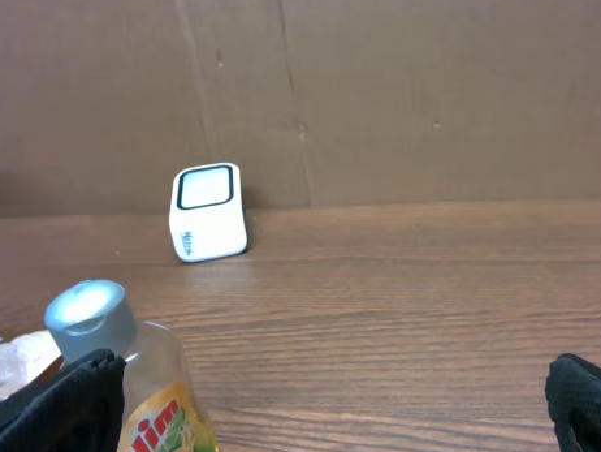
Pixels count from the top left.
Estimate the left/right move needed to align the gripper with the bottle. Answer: Approximately 0.105 m left.
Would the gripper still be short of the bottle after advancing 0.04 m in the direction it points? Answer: yes
